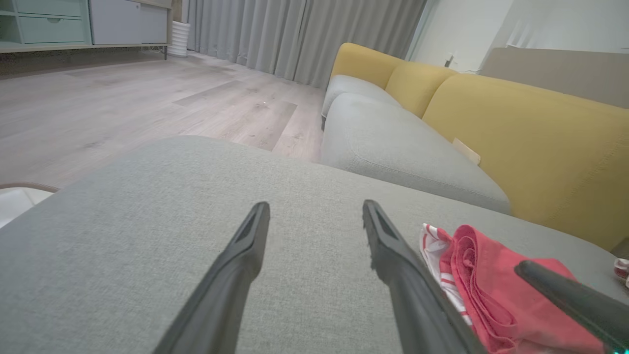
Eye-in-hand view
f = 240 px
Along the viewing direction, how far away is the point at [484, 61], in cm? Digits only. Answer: 161.3
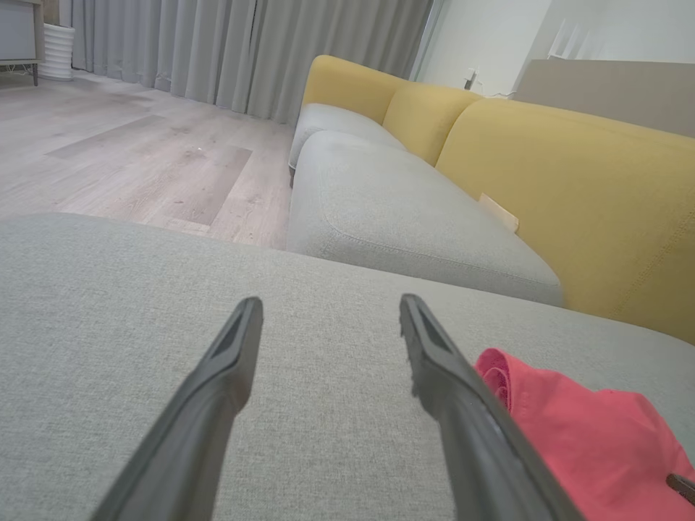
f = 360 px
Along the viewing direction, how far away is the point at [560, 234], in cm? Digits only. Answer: 87.0
